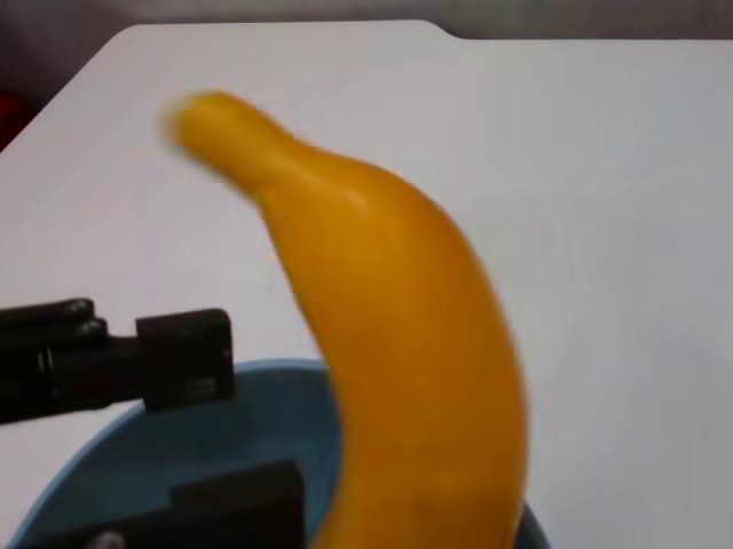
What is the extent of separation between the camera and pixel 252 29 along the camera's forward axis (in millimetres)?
597

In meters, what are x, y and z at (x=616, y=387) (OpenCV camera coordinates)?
(0.105, 0.048, 0.302)

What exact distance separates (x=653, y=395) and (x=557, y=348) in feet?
0.150

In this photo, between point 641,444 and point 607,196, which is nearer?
point 641,444

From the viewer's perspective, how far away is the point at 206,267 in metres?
0.417

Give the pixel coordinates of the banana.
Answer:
(400,343)

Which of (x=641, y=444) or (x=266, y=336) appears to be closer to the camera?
(x=641, y=444)

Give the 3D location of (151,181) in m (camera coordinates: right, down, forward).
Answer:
(-0.157, -0.067, 0.493)

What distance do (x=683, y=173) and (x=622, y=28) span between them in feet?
0.504

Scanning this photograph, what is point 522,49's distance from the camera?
1.525 ft

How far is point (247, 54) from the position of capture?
0.578 m

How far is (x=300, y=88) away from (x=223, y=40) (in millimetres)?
131

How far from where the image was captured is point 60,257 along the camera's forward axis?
1.559 feet

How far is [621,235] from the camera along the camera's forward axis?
34.8 centimetres

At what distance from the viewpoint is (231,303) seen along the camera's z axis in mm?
389

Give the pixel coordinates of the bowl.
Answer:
[138,459]

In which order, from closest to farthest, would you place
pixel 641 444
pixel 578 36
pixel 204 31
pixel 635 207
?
pixel 641 444 → pixel 635 207 → pixel 578 36 → pixel 204 31

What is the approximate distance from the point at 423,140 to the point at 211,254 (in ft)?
0.493

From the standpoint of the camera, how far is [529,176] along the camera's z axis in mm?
391
